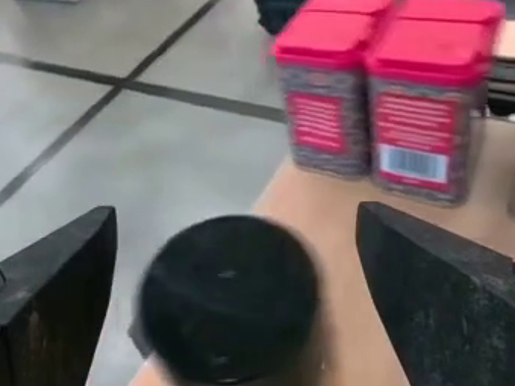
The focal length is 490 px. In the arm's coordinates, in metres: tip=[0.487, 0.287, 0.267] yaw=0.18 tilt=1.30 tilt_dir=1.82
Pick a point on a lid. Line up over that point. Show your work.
Lid: at (227, 301)
Going straight down, the gripper lands at: (252, 268)
Error right in the image: about -0.008 m
Error up in the image: about -0.008 m
Image right, in the arm's axes = (cos(yaw), sin(yaw)) = (cos(0.18), sin(0.18)) = (0.984, 0.179)
Image up, in the arm's axes = (-sin(yaw), cos(yaw)) = (-0.179, 0.984)
Move = error right * image right + error up * image up = -0.008 * (0.984, 0.179) + (-0.008) * (-0.179, 0.984) = (-0.006, -0.009) m
New position = tip + move = (0.487, 0.287) + (-0.006, -0.009) = (0.481, 0.278) m
Length of the move = sqrt((-0.006)^2 + (-0.009)^2) = 0.011 m
Lined up already (within 0.02 m)? 0.011 < 0.02, so yes
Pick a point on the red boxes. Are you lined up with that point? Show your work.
Red boxes: at (418, 90)
Going straight down, the gripper lands at: (252, 268)
Error right in the image: about 0.078 m
Error up in the image: about 0.108 m
Image right, in the arm's axes = (cos(yaw), sin(yaw)) = (cos(0.18), sin(0.18)) = (0.984, 0.179)
Image up, in the arm's axes = (-sin(yaw), cos(yaw)) = (-0.179, 0.984)
Move = error right * image right + error up * image up = 0.078 * (0.984, 0.179) + 0.108 * (-0.179, 0.984) = (0.057, 0.120) m
New position = tip + move = (0.487, 0.287) + (0.057, 0.120) = (0.544, 0.407) m
Length of the move = sqrt(0.057^2 + 0.120^2) = 0.133 m
Lined up (within 0.02 m)? 0.133 >= 0.02, so no
